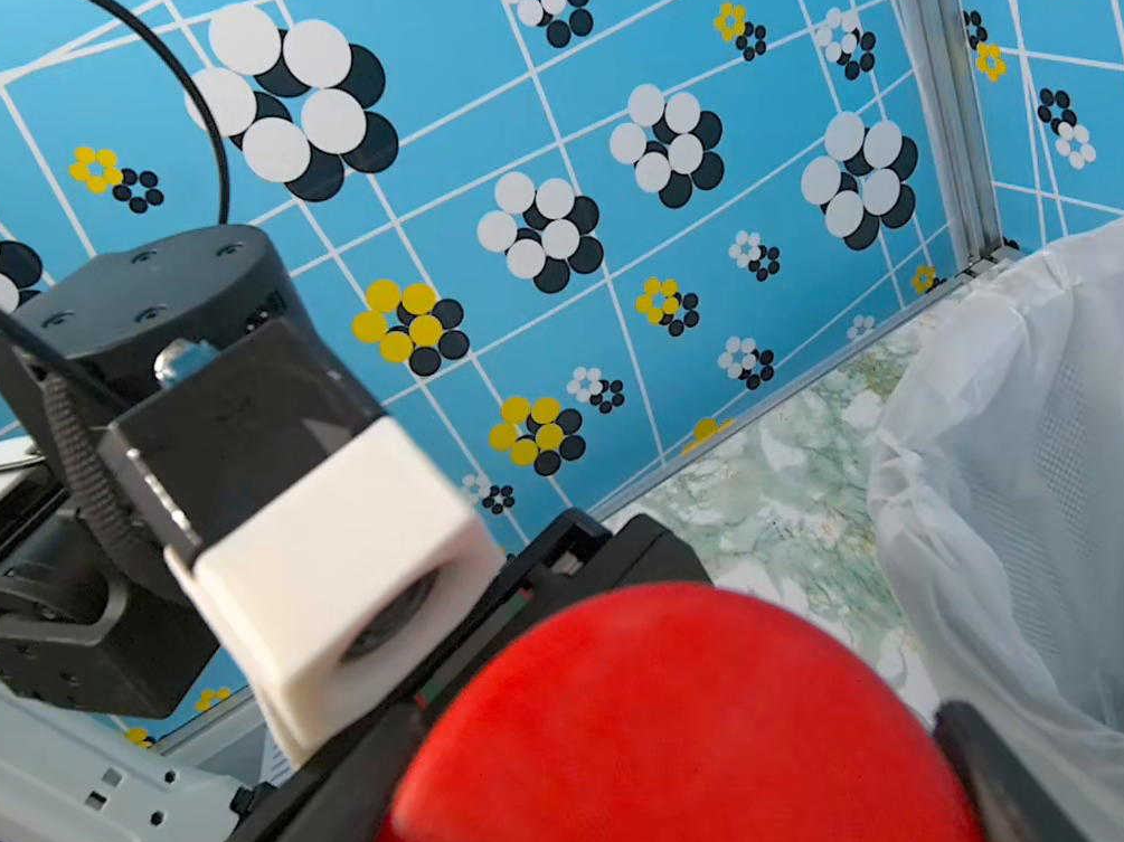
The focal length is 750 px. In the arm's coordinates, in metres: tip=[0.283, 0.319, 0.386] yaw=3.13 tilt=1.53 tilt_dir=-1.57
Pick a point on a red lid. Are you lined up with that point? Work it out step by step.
Red lid: at (683, 813)
Where the gripper would land, going straight down: (659, 747)
Gap right in the image ≈ 0.008 m
Gap up in the image ≈ -0.018 m
Image right, in the arm's axes = (cos(yaw), sin(yaw)) = (cos(3.13), sin(3.13)) = (-1.000, 0.012)
Image up, in the arm's axes = (-sin(yaw), cos(yaw)) = (-0.012, -1.000)
Move = gap right × image right + gap up × image up = 0.008 × (-1.000, 0.012) + (-0.018) × (-0.012, -1.000) = (-0.008, 0.018) m
Goal = tip + move = (0.283, 0.319) + (-0.008, 0.018) = (0.275, 0.337) m
Length of the move = √((-0.008)² + 0.018²) = 0.01970 m
Lined up (within 0.02 m)? 0.01970 < 0.02, so yes
